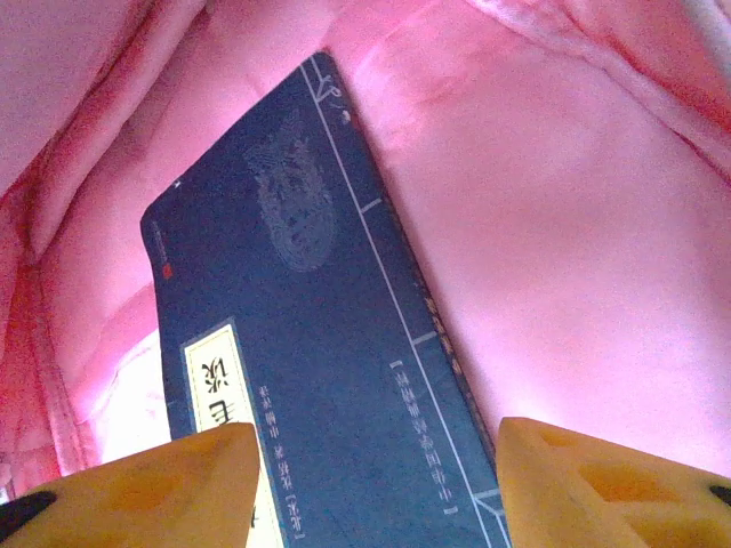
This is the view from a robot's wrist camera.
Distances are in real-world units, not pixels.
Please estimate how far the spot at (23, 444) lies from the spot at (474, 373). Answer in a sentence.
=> As the crow flies, the spot at (23, 444) to the spot at (474, 373) is 9.5 inches.
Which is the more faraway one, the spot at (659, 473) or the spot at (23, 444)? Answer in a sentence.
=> Between the spot at (23, 444) and the spot at (659, 473), the one that lies farther from the camera is the spot at (23, 444).
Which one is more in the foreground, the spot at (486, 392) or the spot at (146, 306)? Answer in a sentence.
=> The nearer to the camera, of the spot at (486, 392) and the spot at (146, 306), is the spot at (486, 392).
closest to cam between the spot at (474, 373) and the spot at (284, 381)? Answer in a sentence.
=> Of the spot at (474, 373) and the spot at (284, 381), the camera is closer to the spot at (474, 373).
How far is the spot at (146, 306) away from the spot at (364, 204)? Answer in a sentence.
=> The distance separating the spot at (146, 306) and the spot at (364, 204) is roughly 5.3 inches.
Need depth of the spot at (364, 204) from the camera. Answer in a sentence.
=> The z-distance from the camera to the spot at (364, 204) is 6.3 inches.
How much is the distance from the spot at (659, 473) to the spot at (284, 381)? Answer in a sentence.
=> From the spot at (659, 473) to the spot at (284, 381) it is 5.1 inches.
